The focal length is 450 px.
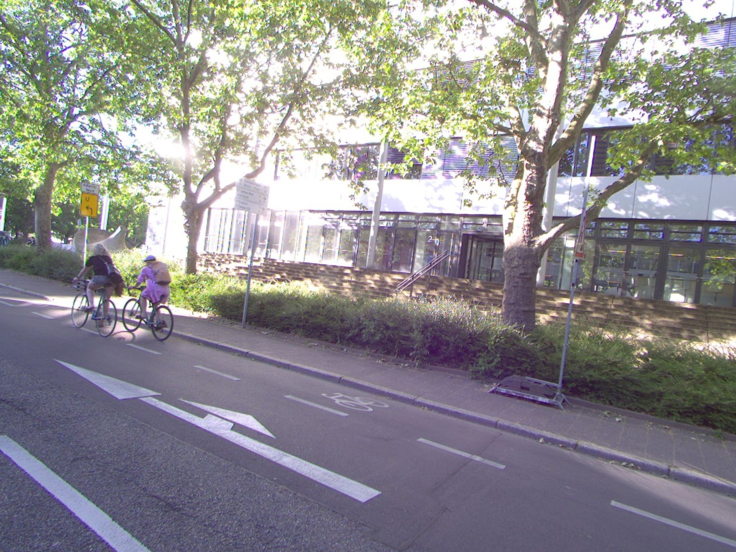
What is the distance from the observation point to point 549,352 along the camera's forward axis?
27.2 feet

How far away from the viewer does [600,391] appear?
728 cm

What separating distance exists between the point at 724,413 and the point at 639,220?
1402 cm

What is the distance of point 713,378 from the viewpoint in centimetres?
724

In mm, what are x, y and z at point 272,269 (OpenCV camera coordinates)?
(-4598, -295, 22093)

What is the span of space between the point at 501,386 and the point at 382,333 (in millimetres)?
2714

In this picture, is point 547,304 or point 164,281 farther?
point 547,304

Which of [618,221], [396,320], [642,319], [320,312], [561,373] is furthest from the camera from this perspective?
[618,221]

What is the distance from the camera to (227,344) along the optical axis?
927cm

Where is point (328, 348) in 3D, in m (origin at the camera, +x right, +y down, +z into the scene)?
(-0.86, 1.54, 9.92)

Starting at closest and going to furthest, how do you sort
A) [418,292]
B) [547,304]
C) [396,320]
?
[396,320], [547,304], [418,292]

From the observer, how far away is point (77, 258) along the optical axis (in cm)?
1644

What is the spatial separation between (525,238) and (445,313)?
208 cm

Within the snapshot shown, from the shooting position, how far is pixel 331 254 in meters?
29.6

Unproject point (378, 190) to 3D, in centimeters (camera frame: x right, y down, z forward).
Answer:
(51, -368, 2052)

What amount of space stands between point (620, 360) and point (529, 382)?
5.37 ft

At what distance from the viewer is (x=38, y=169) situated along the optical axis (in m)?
17.6

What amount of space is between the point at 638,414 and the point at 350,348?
5.44 meters

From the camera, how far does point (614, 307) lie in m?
14.2

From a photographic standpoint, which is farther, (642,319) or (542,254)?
(642,319)

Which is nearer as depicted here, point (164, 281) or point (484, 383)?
point (484, 383)

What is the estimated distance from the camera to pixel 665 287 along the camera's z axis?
17666 mm

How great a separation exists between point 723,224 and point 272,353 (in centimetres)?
1756
